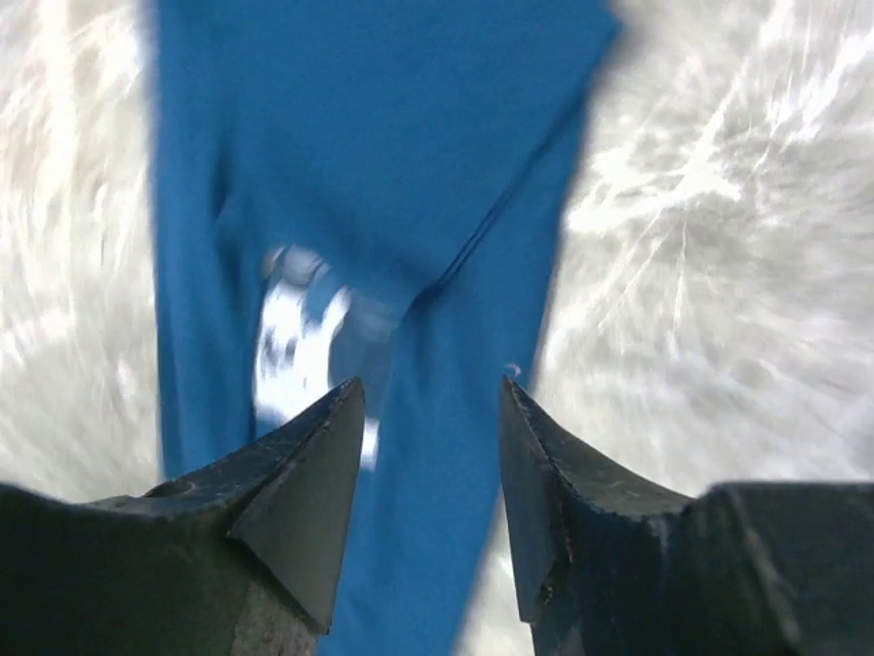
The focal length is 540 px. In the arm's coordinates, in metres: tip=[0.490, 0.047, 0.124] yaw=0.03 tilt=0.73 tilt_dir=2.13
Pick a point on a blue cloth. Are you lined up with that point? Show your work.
Blue cloth: at (392, 137)
Where the gripper would land, going straight down: (537, 308)
Offset right in the image: about -0.069 m
Offset up in the image: about 0.075 m
Image right, in the arm's axes = (cos(yaw), sin(yaw)) = (cos(0.03), sin(0.03)) = (1.000, 0.030)
Image up, in the arm's axes = (-sin(yaw), cos(yaw)) = (-0.030, 1.000)
Move = offset right * image right + offset up * image up = -0.069 * (1.000, 0.030) + 0.075 * (-0.030, 1.000) = (-0.071, 0.073) m
Target = tip + move = (0.490, 0.047) + (-0.071, 0.073) = (0.419, 0.120) m
Length of the move = sqrt((-0.071)^2 + 0.073^2) = 0.102 m
Lined up (within 0.02 m)? 0.102 >= 0.02, so no
